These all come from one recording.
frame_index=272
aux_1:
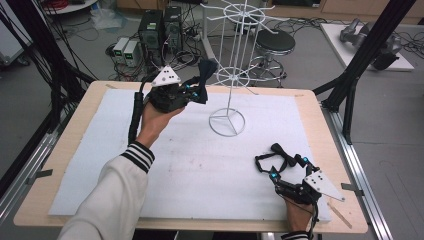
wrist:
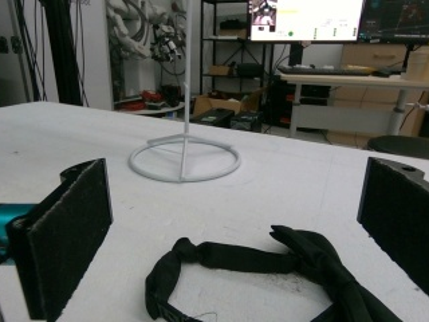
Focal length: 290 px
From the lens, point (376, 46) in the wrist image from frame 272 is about 7 ft away.
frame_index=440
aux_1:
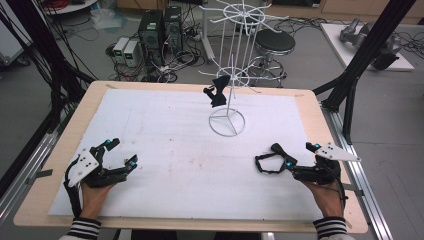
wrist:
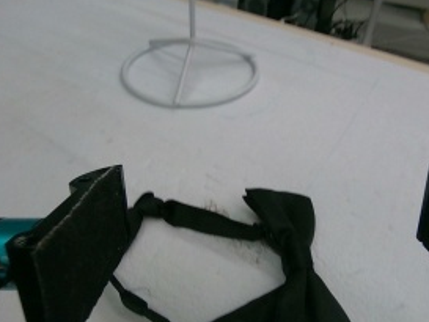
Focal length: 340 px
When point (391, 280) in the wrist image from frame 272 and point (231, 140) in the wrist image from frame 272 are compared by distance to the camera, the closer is point (391, 280) in the wrist image from frame 272.
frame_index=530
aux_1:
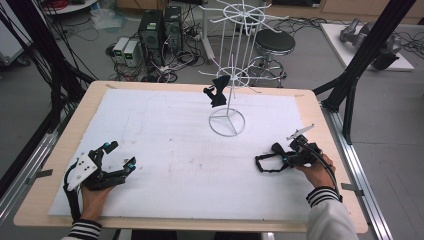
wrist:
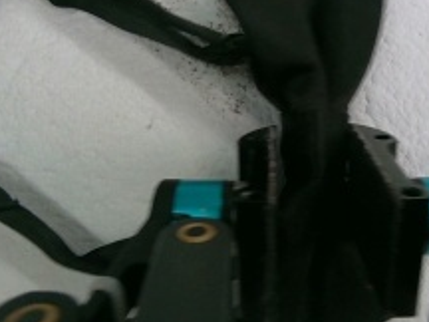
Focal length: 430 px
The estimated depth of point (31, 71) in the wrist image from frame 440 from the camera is 1 ft.
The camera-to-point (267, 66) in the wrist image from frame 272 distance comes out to 10 ft.
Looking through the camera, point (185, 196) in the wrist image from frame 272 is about 1 ft away.
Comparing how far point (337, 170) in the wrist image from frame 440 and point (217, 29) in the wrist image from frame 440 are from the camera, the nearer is point (337, 170) in the wrist image from frame 440.
